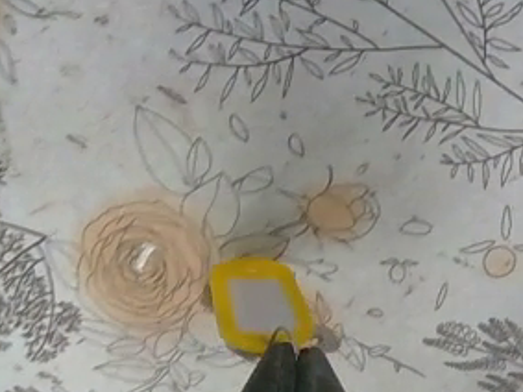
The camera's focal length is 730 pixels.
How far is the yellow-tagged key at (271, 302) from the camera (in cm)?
20.1
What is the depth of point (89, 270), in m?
0.202
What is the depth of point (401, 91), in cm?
18.3
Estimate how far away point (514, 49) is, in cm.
17.9
